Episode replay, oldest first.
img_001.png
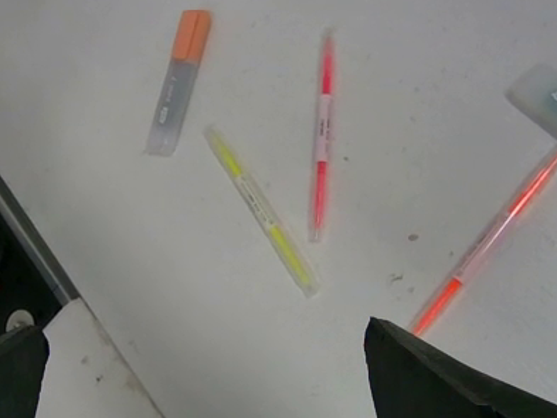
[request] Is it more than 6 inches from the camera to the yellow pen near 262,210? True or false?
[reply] true
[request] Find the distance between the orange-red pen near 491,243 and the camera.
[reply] 13.3 inches
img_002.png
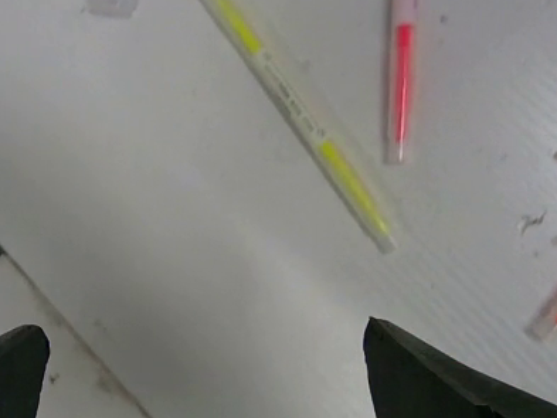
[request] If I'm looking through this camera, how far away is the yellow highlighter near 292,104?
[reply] 9.7 inches
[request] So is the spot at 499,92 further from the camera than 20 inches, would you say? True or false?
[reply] false
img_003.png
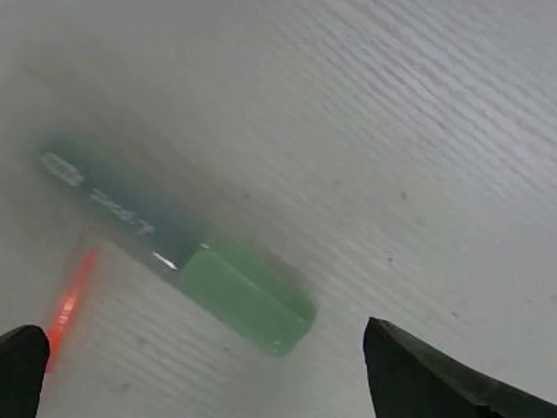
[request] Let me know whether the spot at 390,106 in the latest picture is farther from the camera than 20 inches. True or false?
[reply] false
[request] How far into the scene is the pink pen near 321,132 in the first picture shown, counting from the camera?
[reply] 15.4 inches
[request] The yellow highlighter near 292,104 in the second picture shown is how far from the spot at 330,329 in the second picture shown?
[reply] 3.9 inches
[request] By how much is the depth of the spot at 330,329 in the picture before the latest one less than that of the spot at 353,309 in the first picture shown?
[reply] 4.5 inches
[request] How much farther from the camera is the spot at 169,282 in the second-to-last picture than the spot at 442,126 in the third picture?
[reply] 2.8 inches
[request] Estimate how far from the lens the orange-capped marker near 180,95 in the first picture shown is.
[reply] 17.4 inches
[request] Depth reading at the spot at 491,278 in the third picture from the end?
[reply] 13.2 inches
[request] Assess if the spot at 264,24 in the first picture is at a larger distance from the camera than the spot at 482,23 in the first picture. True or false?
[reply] true
